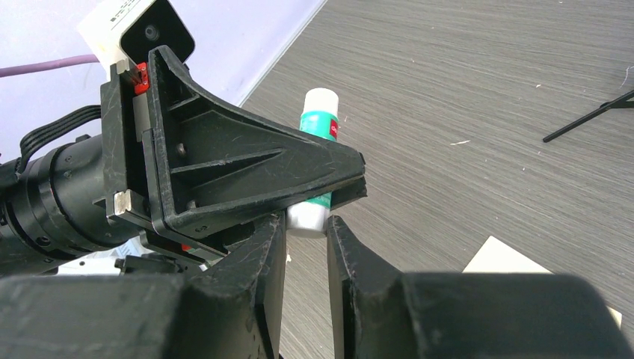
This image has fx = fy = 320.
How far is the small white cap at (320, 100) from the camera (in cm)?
16.5
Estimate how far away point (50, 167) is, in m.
0.15
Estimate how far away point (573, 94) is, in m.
0.40
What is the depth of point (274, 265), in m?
0.10
